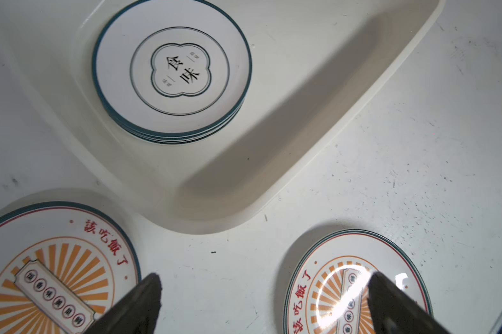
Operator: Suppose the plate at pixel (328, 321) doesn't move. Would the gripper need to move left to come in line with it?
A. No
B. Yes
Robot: A
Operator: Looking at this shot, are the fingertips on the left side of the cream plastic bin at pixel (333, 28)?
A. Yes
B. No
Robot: A
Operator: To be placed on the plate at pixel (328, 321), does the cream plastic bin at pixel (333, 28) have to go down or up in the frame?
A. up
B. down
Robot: B
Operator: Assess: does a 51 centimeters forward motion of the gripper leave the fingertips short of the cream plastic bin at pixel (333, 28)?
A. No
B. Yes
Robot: A
